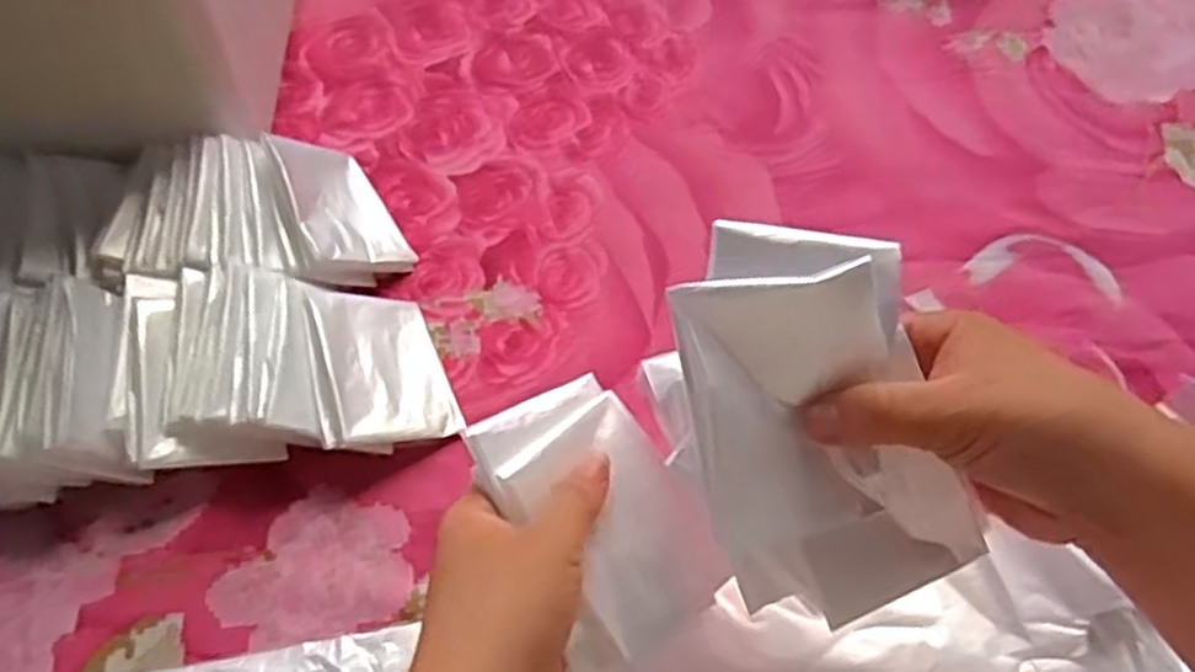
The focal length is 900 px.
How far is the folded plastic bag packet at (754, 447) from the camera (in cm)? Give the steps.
Edge pixels: (720, 218), (848, 623)
Physical size: about 14.4 cm
Apparent size = sqrt((848 - 720)^2 + (623 - 218)^2) = 425 px
Distance = focal length * physical size / apparent size = 900 * 14.4 / 425 = 30.5 cm
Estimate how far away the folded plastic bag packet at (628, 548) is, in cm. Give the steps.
Edge pixels: (540, 394), (663, 641)
Physical size: about 10.4 cm
Apparent size = sqrt((663 - 540)^2 + (641 - 394)^2) = 276 px
Distance = focal length * physical size / apparent size = 900 * 10.4 / 276 = 33.9 cm
